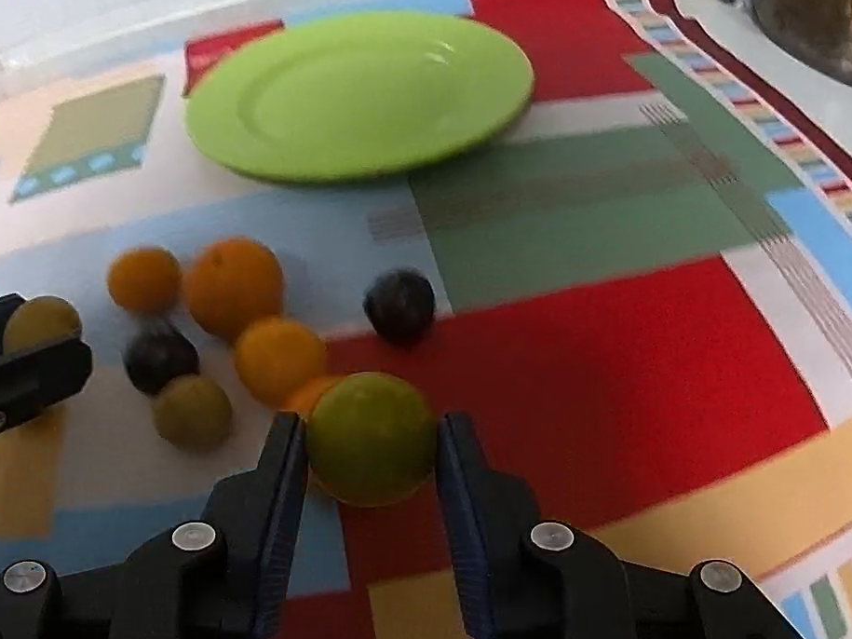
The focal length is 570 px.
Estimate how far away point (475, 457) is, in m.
0.102
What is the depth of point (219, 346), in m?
0.233
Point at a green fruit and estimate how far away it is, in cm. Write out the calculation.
Position in the image: (370, 451)
Opposite edges: (343, 375), (399, 502)
Size in pixels = sqrt((399 - 343)^2 + (502 - 375)^2) = 139 px
Actual size: about 3.0 cm
Depth = focal length * actual size / size in pixels = 570 * 3.0 / 139 = 12.3 cm
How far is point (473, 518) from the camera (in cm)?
8.5
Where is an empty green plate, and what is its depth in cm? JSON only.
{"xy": [360, 97], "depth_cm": 35.8}
